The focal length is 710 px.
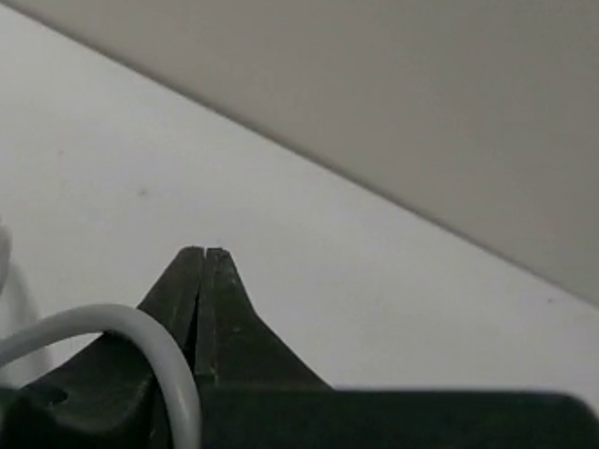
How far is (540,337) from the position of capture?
748 mm

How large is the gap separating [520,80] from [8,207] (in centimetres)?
45.3

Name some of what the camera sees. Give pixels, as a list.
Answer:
- cable [158,352]

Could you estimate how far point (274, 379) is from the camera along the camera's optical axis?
0.270ft

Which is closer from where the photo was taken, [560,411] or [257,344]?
[560,411]

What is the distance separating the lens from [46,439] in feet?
0.129

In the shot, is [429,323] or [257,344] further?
[429,323]

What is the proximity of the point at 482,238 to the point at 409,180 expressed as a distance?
0.348 feet

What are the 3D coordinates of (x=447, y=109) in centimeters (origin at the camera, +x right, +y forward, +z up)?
(13.7, 67.4, 10.8)

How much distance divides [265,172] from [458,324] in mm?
239

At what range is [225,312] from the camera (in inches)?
4.17

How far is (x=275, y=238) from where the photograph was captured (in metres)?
0.673

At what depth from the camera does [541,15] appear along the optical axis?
588 millimetres

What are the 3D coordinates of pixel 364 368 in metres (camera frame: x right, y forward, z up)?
(0.055, 0.630, -0.123)

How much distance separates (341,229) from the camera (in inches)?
28.21

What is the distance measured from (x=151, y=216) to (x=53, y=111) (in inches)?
5.59

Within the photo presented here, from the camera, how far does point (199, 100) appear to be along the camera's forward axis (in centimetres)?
73.4

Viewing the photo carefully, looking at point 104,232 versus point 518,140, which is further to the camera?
point 518,140
